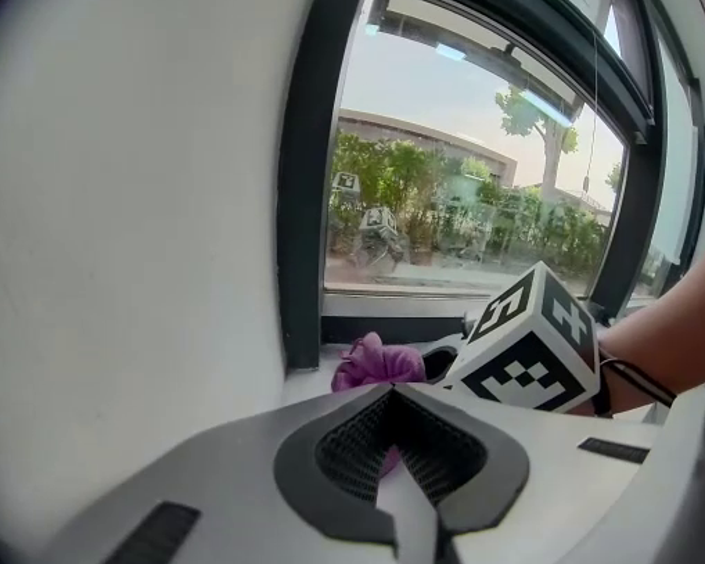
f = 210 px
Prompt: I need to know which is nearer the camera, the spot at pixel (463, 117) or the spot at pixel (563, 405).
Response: spot at pixel (563, 405)

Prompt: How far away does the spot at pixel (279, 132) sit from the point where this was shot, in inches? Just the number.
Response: 6.1

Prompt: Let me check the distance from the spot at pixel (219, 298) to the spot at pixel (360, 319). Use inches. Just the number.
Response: 8.6

